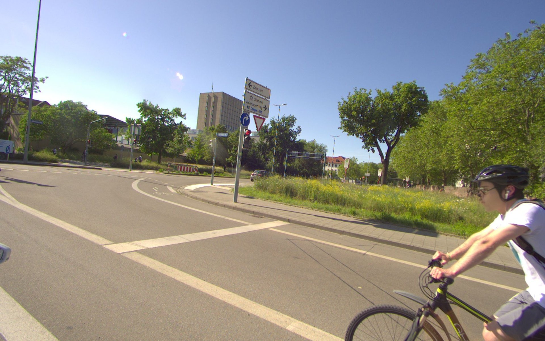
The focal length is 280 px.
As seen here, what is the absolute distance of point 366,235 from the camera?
854 centimetres

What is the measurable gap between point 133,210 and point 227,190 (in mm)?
8931

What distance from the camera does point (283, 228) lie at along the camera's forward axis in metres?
8.70

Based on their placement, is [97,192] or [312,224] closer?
[312,224]

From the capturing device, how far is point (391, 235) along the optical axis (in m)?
8.94

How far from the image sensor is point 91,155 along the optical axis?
44.0 meters

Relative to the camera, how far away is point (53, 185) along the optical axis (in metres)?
11.4

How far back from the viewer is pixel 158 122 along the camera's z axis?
50642 mm

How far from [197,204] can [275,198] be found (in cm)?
407

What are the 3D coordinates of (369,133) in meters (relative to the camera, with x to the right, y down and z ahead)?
(8.35, -3.70, 24.45)

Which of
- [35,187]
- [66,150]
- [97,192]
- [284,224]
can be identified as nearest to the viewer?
[284,224]

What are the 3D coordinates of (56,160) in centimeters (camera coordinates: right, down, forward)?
(-2581, -208, 3334)

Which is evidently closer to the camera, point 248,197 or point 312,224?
point 312,224

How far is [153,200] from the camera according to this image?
10.9 m

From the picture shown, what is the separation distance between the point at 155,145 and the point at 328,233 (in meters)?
47.5

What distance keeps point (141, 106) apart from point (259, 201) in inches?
1782

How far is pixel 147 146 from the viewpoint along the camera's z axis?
50003mm

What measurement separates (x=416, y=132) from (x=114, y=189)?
1880 inches

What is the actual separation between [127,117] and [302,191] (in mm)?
47095

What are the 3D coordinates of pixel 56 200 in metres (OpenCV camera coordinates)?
(-6.47, 0.64, 8.35)

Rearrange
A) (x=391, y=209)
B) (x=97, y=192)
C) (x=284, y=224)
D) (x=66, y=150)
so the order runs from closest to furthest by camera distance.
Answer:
1. (x=284, y=224)
2. (x=97, y=192)
3. (x=391, y=209)
4. (x=66, y=150)

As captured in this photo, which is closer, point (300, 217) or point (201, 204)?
point (300, 217)

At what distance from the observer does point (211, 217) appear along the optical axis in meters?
8.79
